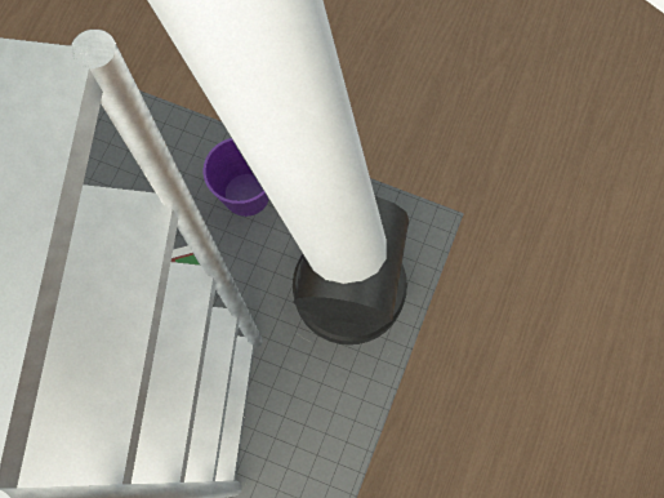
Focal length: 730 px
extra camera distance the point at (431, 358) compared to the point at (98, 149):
0.847 metres
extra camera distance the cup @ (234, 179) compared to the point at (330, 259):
0.297 metres
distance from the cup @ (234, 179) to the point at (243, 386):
0.269 metres
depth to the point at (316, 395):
0.874 metres
